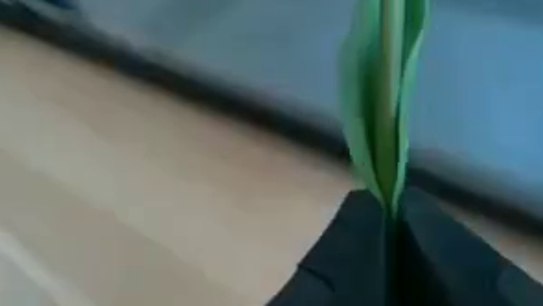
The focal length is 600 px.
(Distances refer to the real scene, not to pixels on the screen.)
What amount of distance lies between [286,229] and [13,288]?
167 millimetres

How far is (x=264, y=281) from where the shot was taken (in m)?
0.327

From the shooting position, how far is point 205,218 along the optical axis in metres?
0.365

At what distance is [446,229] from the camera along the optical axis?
8.5 centimetres

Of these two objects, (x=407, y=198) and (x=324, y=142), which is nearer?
(x=407, y=198)

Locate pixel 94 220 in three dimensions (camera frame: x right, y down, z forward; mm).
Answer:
(-110, 42, 388)

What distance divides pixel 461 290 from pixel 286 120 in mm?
327

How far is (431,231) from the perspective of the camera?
0.084 metres

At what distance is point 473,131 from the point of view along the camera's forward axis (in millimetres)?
347

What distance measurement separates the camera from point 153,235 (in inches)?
14.47

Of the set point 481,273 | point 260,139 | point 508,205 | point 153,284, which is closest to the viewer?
point 481,273

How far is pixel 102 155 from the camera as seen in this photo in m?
0.422

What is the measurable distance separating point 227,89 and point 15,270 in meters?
0.176

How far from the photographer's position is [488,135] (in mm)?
342

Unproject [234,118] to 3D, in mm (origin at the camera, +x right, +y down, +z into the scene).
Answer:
(-24, -23, 409)

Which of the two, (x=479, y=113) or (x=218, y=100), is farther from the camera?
(x=218, y=100)

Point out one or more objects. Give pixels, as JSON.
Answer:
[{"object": "green stem", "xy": [387, 13]}]

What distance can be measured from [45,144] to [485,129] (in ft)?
1.002
